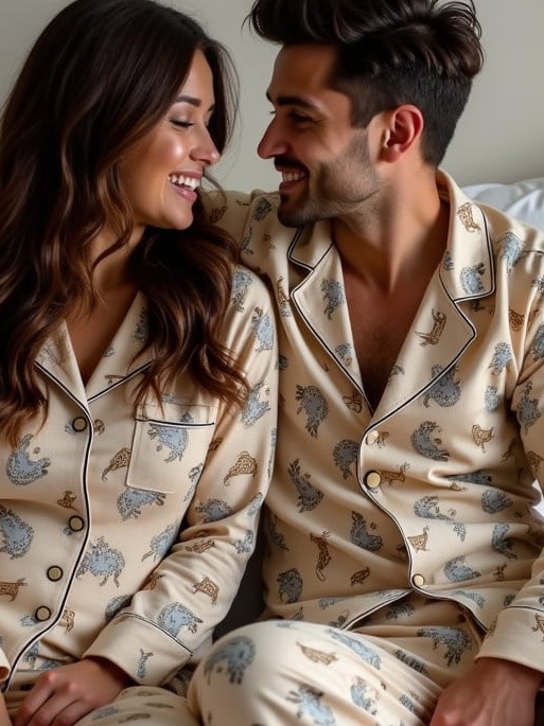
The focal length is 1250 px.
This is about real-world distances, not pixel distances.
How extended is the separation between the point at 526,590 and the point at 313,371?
1.40 feet

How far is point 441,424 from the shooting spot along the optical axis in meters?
1.77

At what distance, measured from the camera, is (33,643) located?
1.64 metres

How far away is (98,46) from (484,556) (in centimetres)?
89

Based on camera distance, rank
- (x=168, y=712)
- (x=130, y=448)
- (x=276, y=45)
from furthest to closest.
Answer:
1. (x=276, y=45)
2. (x=130, y=448)
3. (x=168, y=712)

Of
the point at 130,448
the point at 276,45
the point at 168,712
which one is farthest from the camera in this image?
the point at 276,45

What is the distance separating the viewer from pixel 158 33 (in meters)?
1.77

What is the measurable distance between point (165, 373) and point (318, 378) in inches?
8.8

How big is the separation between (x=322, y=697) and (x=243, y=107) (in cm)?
126

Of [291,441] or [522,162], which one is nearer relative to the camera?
[291,441]

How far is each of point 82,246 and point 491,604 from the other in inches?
29.5

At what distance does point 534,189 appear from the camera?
2.21 meters

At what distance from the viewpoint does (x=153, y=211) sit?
1.76 meters

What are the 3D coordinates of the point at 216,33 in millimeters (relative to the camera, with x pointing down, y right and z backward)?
(-594, -100, -2264)

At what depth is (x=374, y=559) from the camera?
5.73ft

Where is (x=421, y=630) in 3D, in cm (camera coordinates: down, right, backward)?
(36, 20, -168)

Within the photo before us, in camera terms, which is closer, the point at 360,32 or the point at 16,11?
the point at 360,32

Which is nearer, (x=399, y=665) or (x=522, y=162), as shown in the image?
(x=399, y=665)

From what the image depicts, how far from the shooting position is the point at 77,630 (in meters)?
1.68

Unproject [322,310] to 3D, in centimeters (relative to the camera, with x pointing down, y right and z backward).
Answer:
(-8, 7, -183)

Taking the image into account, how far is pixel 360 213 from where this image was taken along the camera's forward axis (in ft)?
6.11

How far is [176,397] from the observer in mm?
1734

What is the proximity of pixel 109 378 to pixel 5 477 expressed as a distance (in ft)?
0.64
